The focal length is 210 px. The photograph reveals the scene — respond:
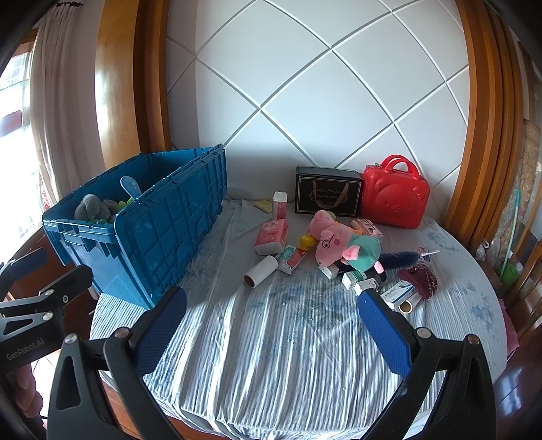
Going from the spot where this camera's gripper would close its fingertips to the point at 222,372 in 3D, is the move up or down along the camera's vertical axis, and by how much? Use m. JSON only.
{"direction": "down", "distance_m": 0.262}

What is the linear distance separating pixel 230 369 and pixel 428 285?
526mm

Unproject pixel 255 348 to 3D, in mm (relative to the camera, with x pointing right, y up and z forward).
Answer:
(-33, -262, 404)

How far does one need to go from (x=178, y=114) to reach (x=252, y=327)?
0.946 meters

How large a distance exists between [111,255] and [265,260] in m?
0.401

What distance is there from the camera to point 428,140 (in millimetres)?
722

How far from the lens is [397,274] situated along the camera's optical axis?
57.0 centimetres

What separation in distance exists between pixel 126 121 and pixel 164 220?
720 mm

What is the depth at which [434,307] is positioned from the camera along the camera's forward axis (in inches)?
17.28

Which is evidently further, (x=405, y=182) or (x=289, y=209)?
(x=289, y=209)

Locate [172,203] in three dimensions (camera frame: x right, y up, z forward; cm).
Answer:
(-21.6, 5.5, 42.3)

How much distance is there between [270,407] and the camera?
0.945ft

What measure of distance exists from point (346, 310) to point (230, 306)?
294 millimetres

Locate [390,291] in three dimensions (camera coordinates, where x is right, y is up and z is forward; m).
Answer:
(0.329, -0.173, 0.486)

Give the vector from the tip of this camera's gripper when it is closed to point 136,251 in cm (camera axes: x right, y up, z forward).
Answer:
(-24.0, -0.4, 18.6)

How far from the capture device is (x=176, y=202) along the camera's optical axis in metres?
0.440

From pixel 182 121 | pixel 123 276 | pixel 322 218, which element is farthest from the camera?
pixel 182 121

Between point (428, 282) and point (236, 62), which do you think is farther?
point (236, 62)

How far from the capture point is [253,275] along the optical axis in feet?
1.776

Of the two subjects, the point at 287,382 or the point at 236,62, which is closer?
the point at 287,382

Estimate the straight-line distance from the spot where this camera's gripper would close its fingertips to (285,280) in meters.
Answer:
0.462

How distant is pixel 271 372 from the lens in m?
0.354

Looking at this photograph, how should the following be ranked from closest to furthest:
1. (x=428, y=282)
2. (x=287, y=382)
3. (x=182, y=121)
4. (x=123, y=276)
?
1. (x=287, y=382)
2. (x=123, y=276)
3. (x=428, y=282)
4. (x=182, y=121)

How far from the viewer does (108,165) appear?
2.720ft

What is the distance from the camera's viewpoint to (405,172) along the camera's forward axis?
70.2 cm

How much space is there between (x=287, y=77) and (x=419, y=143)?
678 millimetres

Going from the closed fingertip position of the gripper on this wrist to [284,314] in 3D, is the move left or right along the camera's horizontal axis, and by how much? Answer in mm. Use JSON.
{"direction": "right", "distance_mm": 34}
